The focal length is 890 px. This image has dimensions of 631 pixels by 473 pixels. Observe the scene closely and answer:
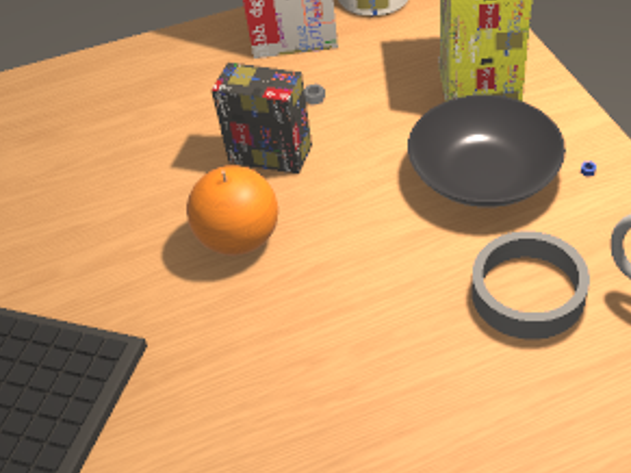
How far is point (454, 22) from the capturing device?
0.78 m

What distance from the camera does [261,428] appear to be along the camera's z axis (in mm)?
655

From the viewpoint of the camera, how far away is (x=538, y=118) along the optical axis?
80.4 cm

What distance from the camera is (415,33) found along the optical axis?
37.62 inches

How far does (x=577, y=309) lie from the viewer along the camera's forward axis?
2.206 feet

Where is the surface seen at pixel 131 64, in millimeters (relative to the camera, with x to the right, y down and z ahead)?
(-192, -181, 965)

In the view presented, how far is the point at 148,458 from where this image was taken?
2.128ft

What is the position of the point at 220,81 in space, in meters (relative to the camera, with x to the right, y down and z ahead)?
(-0.082, -0.134, 0.789)

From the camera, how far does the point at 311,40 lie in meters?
0.94

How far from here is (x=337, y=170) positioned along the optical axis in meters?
0.83

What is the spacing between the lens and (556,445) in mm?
618

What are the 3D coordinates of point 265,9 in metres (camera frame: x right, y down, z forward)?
(-0.049, -0.226, 0.908)
